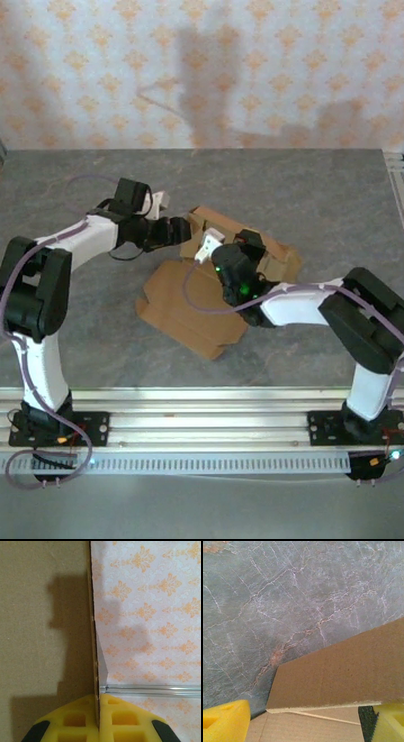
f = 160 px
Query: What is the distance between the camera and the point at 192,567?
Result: 380mm
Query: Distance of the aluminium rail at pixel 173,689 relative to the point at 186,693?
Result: 47mm
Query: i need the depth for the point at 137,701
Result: 648mm
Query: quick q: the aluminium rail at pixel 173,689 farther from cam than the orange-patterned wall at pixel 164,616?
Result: yes
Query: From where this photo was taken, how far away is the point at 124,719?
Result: 72mm
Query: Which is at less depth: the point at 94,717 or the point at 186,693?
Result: the point at 94,717
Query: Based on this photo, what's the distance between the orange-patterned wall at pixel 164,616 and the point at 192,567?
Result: 139mm
